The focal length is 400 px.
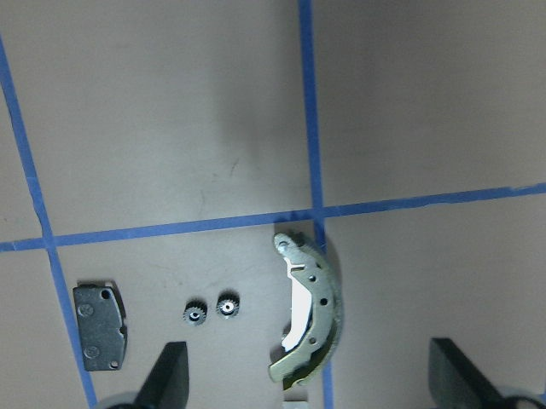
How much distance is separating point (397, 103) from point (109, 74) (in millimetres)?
236

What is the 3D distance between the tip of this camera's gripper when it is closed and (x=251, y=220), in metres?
0.203

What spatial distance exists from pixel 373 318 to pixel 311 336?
0.065 metres

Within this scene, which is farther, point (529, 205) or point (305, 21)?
point (529, 205)

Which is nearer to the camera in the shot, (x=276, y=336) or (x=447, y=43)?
(x=447, y=43)

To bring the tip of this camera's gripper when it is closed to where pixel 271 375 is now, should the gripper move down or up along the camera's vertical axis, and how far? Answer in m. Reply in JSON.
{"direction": "down", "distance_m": 0.107}

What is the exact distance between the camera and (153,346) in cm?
38.8

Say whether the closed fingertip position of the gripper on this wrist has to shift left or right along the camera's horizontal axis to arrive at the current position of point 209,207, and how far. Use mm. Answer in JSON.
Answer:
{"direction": "left", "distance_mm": 71}

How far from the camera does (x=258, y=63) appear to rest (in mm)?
317

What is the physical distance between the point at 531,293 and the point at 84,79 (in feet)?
1.488

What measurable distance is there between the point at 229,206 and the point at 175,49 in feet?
0.444

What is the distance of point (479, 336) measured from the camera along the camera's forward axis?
0.402m

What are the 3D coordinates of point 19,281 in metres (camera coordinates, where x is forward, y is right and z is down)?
(0.361, -0.234, 0.069)

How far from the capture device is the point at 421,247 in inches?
14.58

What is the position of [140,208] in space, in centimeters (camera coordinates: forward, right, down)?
(34.8, -11.9, 0.2)

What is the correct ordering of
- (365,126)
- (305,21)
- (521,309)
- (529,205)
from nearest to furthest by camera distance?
(305,21)
(365,126)
(529,205)
(521,309)

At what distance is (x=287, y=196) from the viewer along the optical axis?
0.350 metres

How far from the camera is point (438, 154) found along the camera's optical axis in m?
0.345

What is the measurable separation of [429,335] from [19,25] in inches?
17.86

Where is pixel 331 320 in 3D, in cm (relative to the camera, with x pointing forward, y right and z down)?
(36.7, 5.2, 10.6)

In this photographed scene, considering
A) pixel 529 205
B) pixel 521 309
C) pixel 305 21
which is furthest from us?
pixel 521 309

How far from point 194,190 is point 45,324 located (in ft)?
0.645

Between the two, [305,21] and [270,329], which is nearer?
[305,21]

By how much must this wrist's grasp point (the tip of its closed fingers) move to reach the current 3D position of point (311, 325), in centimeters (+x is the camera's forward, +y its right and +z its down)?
(21.1, 2.2, 5.4)

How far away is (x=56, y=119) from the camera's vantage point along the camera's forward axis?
322 millimetres

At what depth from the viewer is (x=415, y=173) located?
349 mm

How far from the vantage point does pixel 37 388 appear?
0.394 metres
